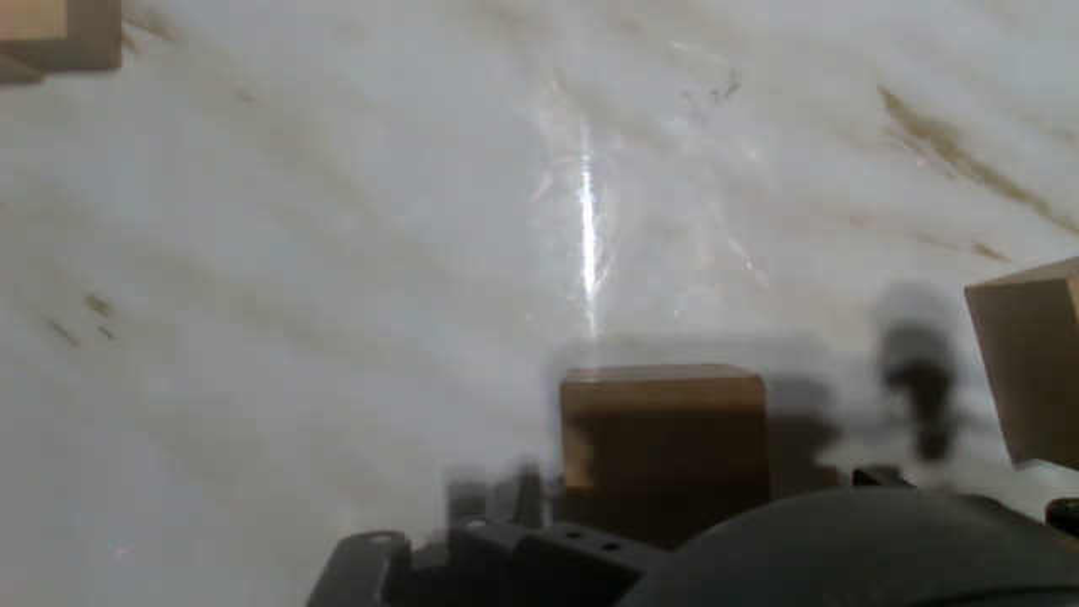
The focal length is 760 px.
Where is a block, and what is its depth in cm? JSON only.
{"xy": [665, 424], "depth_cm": 21.2}
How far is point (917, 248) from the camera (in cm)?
26.8
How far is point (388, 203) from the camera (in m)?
0.279
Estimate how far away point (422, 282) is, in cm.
27.8
